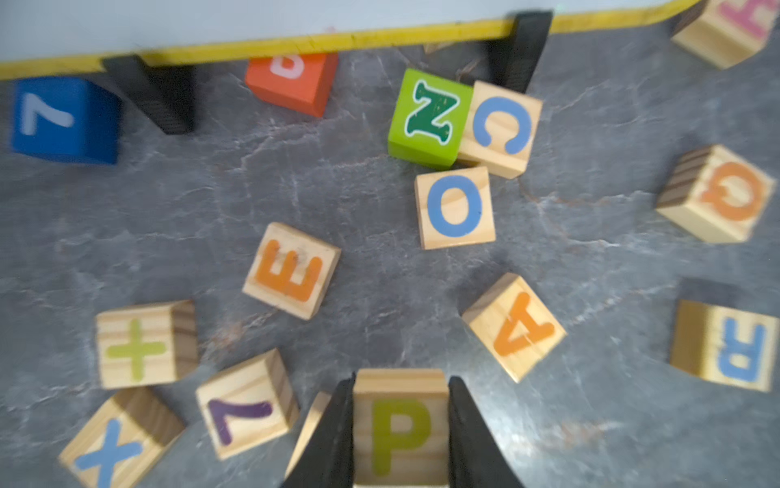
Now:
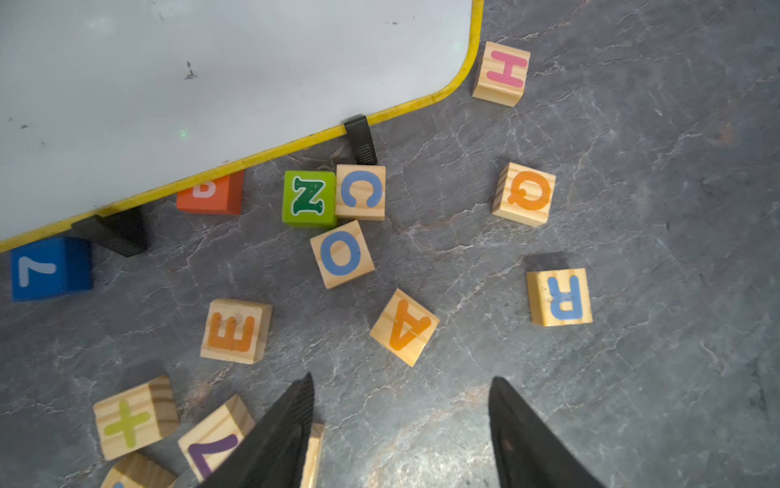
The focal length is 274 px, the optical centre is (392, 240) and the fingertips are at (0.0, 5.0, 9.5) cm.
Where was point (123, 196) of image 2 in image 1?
[176, 42]
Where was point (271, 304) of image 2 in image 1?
[341, 248]
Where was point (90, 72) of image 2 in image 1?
out of view
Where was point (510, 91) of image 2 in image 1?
[742, 42]
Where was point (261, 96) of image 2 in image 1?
out of view
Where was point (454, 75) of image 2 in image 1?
out of view
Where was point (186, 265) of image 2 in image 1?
[240, 167]
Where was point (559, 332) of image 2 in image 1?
[700, 387]
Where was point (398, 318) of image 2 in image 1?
[513, 315]
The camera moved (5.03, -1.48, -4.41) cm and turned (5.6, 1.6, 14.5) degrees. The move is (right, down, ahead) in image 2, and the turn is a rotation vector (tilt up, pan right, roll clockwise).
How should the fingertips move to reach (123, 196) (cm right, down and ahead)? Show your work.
Match in image 1: (176, 42)
Lens distortion: small, but non-square pixels can throw off triangulation
Estimated depth ≈ 15.1 cm
Right of the camera = (x − centre x) × depth / focal length = (123 − 392) × 15.1 / 274 = -14.8 cm
Down from the camera = (y − centre y) × depth / focal length = (196 − 240) × 15.1 / 274 = -2.4 cm
From the fingertips = (right, down, depth) − fingertips = (-14.8, -2.4, 15.1) − (0.0, 5.0, 9.5) = (-14.8, -7.4, 5.6) cm
Between the fingers? no
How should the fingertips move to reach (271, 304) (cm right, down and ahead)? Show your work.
Match in image 1: (341, 248)
Lens distortion: small
With the camera's turn undone = (341, 248) rotated by (-5.6, -1.6, -14.5) degrees = (340, 289)
Disparity in x = 340 − 271 = 69 px
Pixels from centre = 340 − 392 = -52 px
Depth = (focal length × move right − pixels from centre × move ahead) / disparity = (274 × 5.03 − (-52) × (-4.41)) / 69 = (1378.22 − 229.32) / 69 = 1148.9 / 69 = 16.7 cm
Right of the camera ≈ -7.4 cm
Down from the camera ≈ 3.6 cm
From the fingertips = (right, down, depth) − fingertips = (-7.4, 3.6, 16.7) − (0.0, 5.0, 9.5) = (-7.4, -1.4, 7.2) cm
Between the fingers? no
